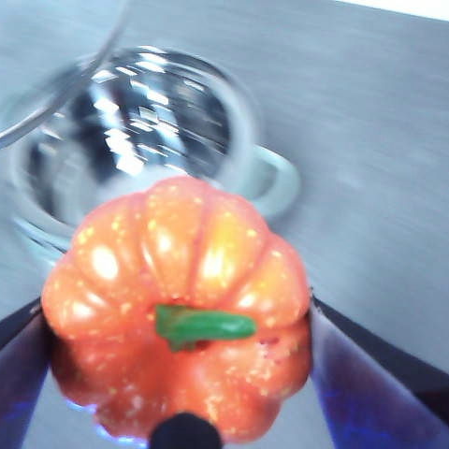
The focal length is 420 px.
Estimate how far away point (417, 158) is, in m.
0.492
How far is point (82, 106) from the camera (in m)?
0.467
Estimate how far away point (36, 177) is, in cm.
42.3
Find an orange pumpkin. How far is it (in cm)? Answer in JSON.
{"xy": [177, 318], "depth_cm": 10.9}
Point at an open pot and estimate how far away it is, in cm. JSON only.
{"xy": [142, 121], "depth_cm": 48.6}
